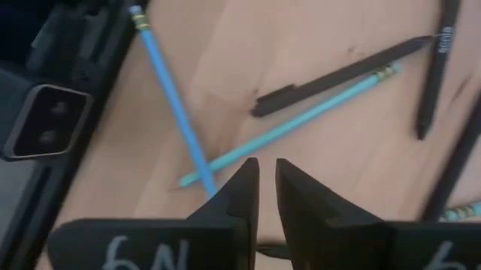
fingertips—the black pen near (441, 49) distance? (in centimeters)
16.8 cm.
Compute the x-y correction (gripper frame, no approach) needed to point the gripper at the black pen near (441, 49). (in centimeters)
Right 13.4 cm, up 5.2 cm.
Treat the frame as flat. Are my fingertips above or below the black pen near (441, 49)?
Below.
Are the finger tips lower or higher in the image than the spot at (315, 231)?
Higher.
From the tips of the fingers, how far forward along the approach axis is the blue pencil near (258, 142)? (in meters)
0.064 m.
